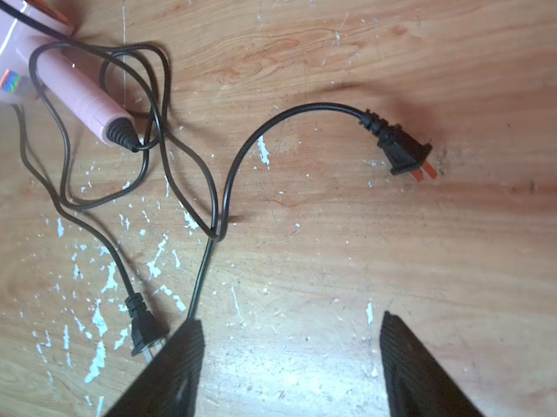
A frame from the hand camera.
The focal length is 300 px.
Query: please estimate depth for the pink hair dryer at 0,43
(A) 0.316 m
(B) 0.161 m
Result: A
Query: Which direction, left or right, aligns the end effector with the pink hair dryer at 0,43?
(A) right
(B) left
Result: B
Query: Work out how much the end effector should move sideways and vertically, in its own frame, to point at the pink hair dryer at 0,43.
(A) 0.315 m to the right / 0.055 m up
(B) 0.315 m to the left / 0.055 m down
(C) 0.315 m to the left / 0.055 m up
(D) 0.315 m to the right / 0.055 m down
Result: C
